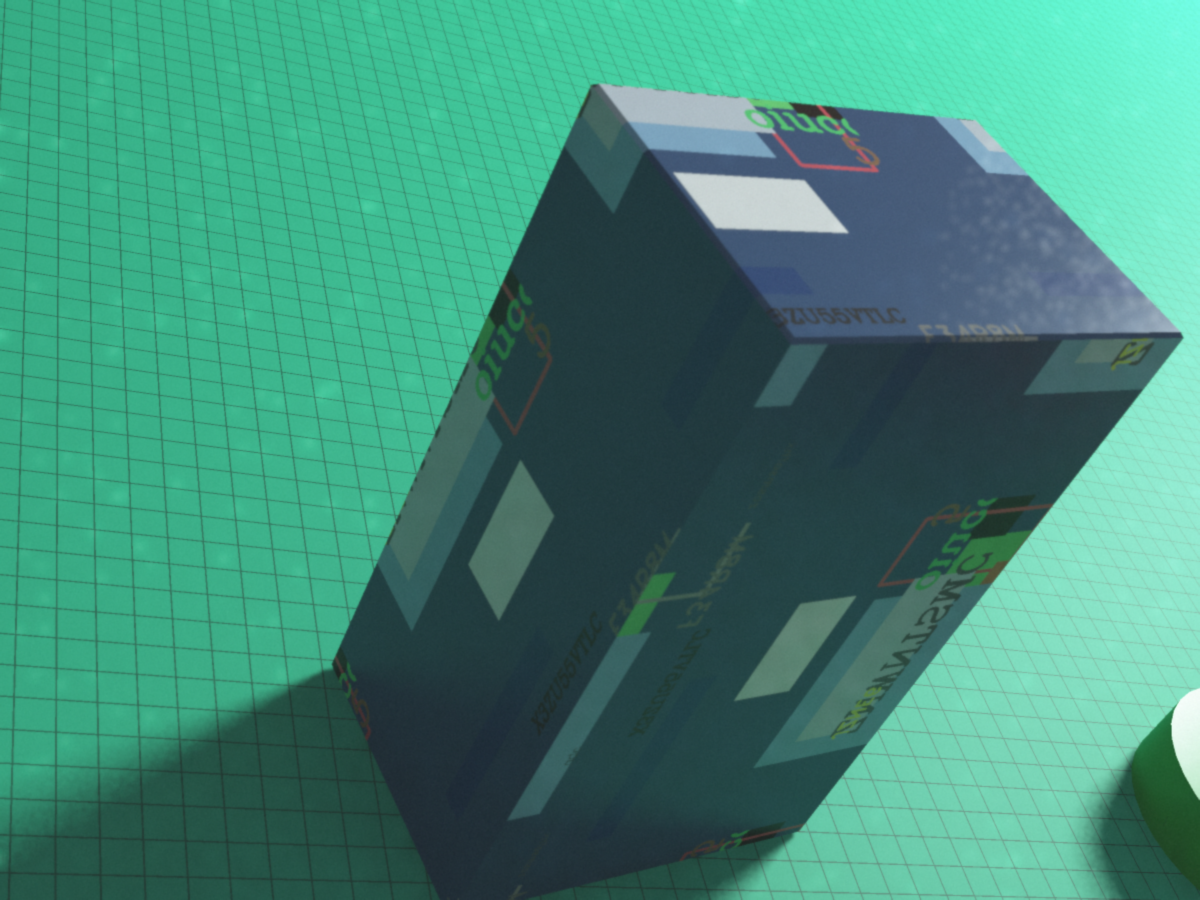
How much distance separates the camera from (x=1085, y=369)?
292 mm

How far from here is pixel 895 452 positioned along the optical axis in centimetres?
28.2

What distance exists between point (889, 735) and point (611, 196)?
0.669 ft

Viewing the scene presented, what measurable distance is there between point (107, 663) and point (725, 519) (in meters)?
0.15

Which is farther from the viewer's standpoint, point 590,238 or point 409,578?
point 409,578

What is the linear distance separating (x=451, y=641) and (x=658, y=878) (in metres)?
0.08

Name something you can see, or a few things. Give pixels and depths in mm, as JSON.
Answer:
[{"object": "box", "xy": [724, 478], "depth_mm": 263}]

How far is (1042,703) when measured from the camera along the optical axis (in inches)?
18.29

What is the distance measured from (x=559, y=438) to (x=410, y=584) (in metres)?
0.06

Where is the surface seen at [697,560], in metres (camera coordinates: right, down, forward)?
(0.016, 0.018, 0.277)

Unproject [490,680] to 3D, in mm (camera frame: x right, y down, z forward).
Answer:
(-21, 44, 318)

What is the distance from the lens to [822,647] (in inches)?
12.76

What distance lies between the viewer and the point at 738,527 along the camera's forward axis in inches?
10.86

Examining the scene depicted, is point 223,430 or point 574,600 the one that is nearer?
point 574,600

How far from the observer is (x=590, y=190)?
28.3 cm

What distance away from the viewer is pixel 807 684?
333 millimetres

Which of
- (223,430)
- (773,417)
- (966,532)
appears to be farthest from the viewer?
(223,430)

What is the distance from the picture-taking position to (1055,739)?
1.493 feet
